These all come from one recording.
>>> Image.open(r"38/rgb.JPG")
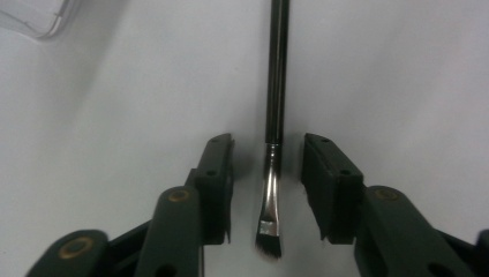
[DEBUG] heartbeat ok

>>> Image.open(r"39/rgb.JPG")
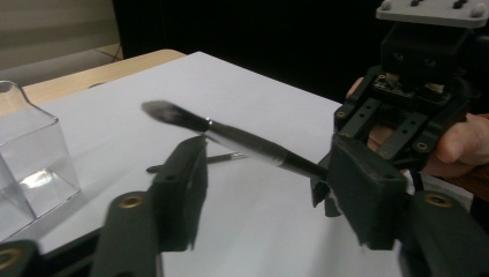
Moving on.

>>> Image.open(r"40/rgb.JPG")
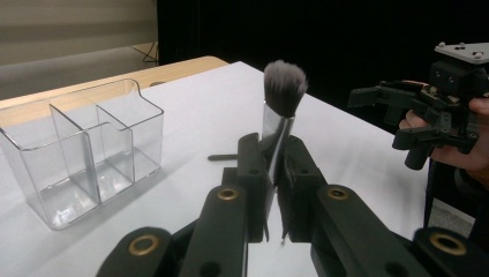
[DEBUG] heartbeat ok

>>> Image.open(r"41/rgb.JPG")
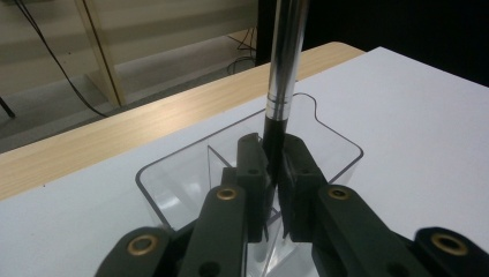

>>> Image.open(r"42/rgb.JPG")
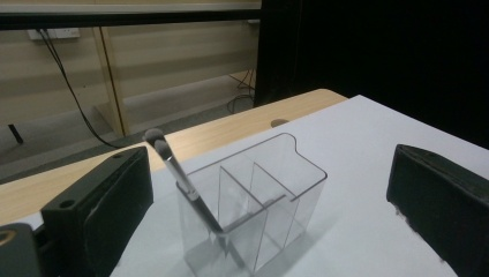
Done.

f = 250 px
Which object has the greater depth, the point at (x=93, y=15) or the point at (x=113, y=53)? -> point at (x=113, y=53)
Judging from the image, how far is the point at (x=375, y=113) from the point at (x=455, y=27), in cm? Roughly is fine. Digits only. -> 60
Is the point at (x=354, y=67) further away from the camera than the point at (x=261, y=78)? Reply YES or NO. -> NO
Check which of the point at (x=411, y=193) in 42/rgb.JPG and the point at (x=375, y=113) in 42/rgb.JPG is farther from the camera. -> point at (x=375, y=113) in 42/rgb.JPG
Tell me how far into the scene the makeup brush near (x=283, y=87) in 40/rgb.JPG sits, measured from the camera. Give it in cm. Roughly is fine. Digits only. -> 8
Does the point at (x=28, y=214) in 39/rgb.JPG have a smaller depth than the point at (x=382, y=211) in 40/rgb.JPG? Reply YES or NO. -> YES
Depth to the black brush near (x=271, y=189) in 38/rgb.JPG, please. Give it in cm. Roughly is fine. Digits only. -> 11
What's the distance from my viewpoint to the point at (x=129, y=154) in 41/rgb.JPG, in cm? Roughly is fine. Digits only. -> 26
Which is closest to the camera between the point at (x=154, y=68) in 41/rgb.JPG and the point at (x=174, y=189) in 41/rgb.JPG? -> point at (x=174, y=189) in 41/rgb.JPG
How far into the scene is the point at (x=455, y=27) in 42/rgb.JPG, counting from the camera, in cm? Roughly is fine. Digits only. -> 83
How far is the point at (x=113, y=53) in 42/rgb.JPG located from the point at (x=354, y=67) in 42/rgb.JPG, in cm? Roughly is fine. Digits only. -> 117
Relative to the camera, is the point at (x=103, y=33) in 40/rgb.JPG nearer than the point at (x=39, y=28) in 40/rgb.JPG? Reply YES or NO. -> NO
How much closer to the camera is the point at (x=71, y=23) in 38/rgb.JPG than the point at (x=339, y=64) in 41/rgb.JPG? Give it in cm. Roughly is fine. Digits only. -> 40
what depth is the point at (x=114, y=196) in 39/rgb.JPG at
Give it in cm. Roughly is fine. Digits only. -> 25
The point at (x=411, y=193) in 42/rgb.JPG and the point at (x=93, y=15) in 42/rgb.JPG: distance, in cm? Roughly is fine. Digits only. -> 95
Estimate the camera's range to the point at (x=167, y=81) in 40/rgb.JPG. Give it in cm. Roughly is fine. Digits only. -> 55
